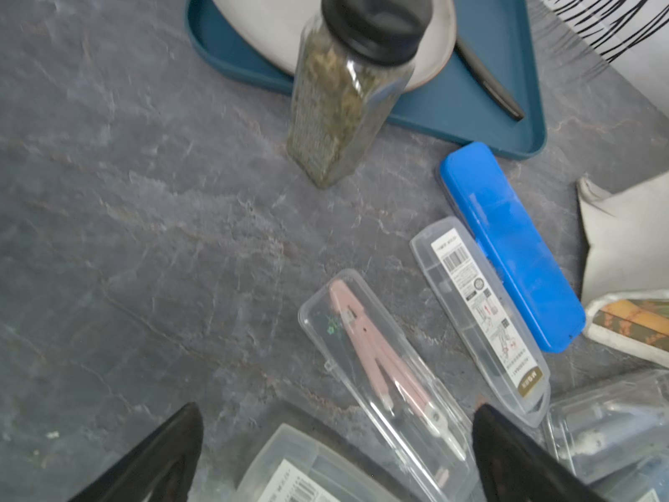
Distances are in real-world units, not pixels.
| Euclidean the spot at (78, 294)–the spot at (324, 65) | 16.0 cm |
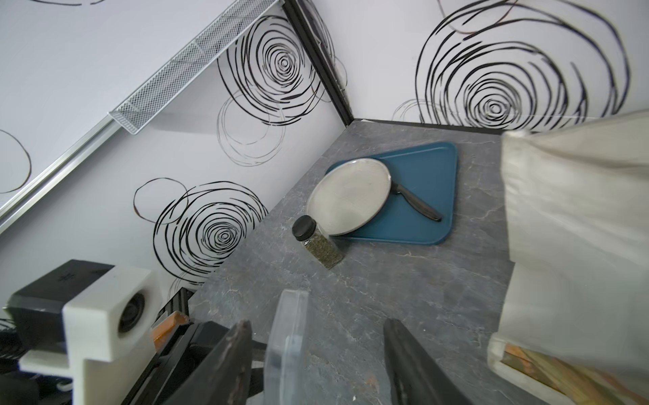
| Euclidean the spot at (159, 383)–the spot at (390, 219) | 37.3 cm |
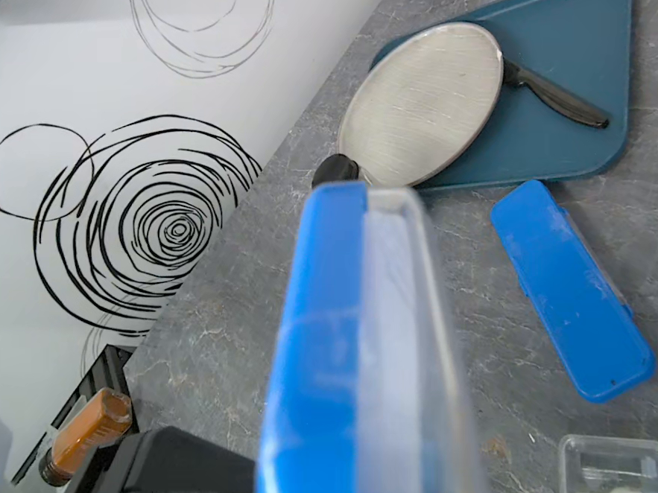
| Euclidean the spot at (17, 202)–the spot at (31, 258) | 7.3 cm |
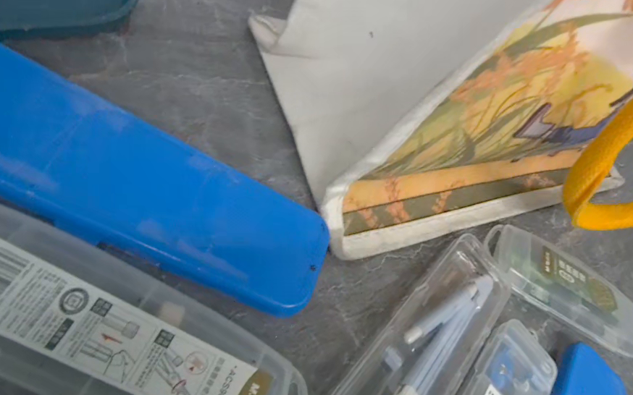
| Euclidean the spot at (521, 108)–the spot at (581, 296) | 14.4 cm |
